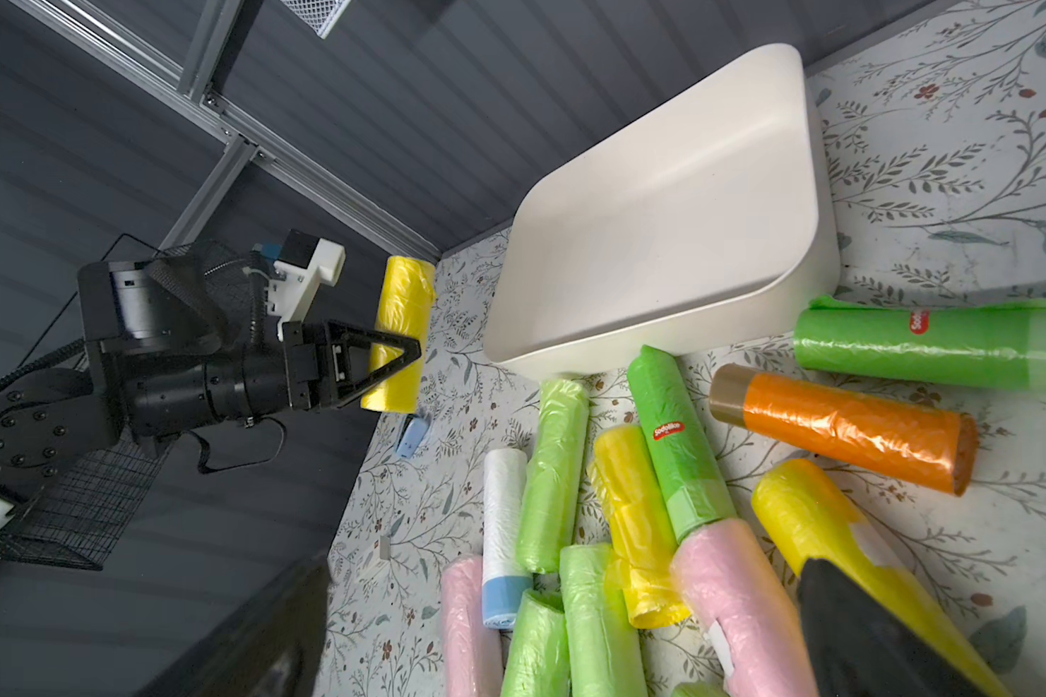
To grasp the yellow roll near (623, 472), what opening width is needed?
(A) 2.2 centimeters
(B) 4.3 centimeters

B

